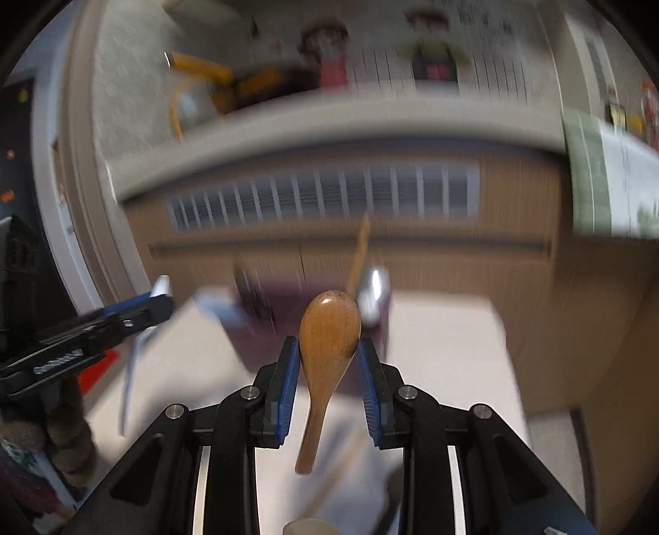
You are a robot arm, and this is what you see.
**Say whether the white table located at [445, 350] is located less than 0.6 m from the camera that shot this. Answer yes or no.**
Yes.

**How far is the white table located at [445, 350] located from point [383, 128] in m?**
0.307 m.

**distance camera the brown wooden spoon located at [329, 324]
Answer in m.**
0.128 m.

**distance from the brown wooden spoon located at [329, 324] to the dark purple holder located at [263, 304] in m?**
0.217 m.

